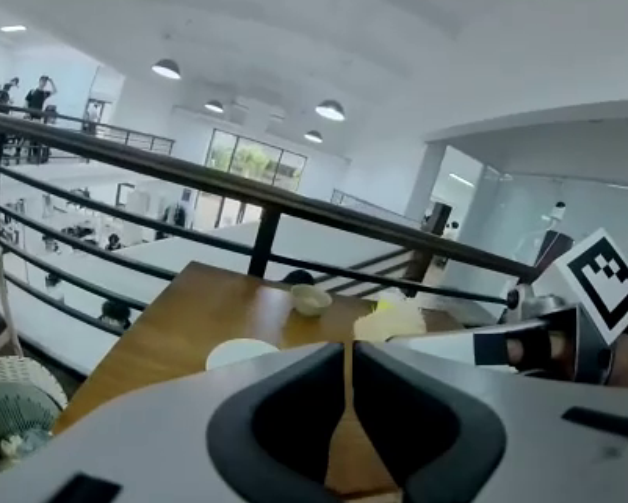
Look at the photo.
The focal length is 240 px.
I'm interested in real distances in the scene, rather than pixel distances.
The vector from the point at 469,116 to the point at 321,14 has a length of 2.55 m.
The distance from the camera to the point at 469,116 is 2.06 m.
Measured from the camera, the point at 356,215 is 0.81 m away.
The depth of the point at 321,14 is 2.46 m.
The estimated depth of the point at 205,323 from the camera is 0.50 m.
